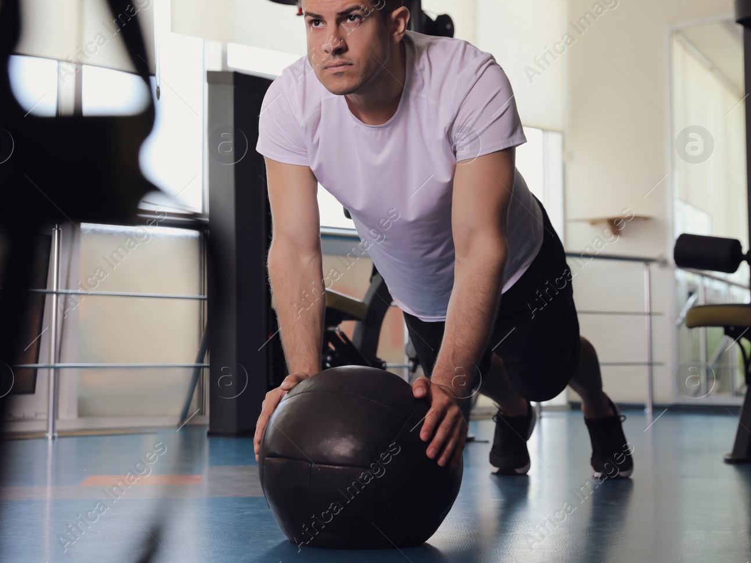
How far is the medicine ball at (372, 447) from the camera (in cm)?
120.2
